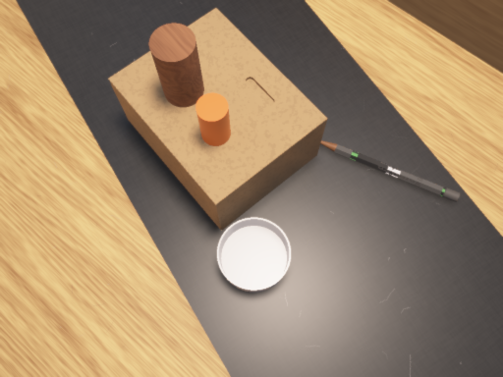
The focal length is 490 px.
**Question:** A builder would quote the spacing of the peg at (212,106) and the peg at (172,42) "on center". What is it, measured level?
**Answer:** Roughly 5 cm.

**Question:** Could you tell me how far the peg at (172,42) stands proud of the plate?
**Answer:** Roughly 7 cm.

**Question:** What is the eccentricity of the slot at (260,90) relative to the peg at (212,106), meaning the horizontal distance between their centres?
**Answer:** Roughly 6 cm.

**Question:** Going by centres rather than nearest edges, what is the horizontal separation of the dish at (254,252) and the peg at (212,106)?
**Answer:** Roughly 9 cm.

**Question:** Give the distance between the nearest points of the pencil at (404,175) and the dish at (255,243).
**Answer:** Roughly 10 cm.

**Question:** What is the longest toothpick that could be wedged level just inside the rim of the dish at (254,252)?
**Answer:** Roughly 6 cm.

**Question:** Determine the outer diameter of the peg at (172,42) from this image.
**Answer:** Roughly 3 cm.

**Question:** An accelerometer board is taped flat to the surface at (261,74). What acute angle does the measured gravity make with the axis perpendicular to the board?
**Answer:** Roughly 0 deg.

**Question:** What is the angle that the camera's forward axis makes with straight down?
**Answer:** Roughly 21 deg.

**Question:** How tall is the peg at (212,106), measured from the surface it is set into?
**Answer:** Roughly 4 cm.

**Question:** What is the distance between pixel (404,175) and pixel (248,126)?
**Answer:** Roughly 16 cm.

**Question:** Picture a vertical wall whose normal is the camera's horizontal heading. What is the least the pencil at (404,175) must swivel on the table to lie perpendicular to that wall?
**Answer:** Roughly 64 deg.

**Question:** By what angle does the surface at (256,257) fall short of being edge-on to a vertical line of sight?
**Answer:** Roughly 90 deg.

